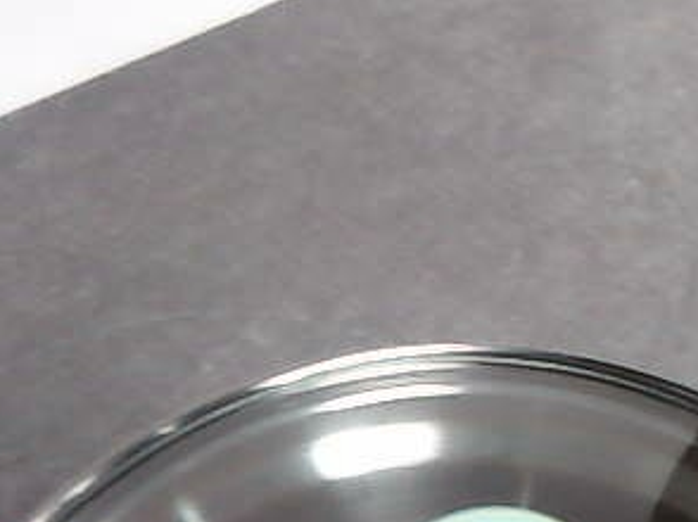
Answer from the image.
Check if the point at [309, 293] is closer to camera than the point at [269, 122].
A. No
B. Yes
B. Yes
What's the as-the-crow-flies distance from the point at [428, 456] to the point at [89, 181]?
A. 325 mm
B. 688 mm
A. 325 mm
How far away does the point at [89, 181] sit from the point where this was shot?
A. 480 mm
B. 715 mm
A. 480 mm
